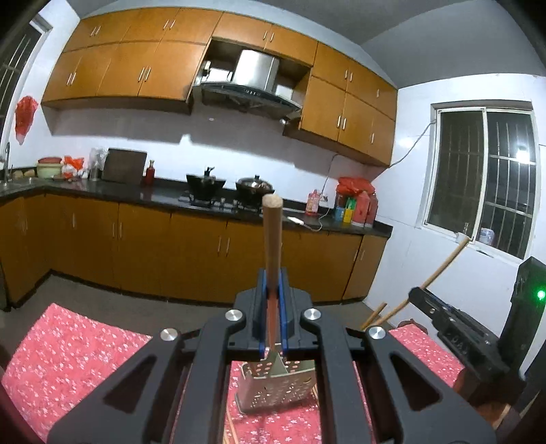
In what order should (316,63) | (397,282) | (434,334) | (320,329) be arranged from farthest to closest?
(397,282) → (316,63) → (434,334) → (320,329)

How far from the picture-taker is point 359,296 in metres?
1.947

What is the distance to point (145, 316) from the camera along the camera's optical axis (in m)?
1.142

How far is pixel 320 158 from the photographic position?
2058 millimetres

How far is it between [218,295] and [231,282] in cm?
15.6

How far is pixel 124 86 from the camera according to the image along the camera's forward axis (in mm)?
1030

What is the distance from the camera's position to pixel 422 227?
1.550 meters

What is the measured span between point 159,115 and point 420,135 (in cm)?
244.5

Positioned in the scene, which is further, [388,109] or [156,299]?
[388,109]

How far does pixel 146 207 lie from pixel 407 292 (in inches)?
85.73

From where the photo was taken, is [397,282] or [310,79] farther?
[397,282]

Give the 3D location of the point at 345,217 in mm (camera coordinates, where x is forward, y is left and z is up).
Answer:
(2037, -737, 55)

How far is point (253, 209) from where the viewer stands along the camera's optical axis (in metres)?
1.536

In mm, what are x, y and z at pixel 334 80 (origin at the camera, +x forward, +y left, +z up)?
(1512, -557, 1279)

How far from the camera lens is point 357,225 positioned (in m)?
1.937

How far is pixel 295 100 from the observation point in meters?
1.682

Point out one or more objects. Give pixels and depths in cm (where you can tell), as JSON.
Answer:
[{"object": "wooden chopstick", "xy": [273, 239]}, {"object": "perforated utensil holder", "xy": [278, 389], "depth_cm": 25.0}, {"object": "kitchen counter", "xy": [170, 202], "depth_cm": 124.3}, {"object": "barred window", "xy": [484, 178]}, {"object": "red floral cloth", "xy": [75, 359]}]

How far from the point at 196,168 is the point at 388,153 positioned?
75.16 inches
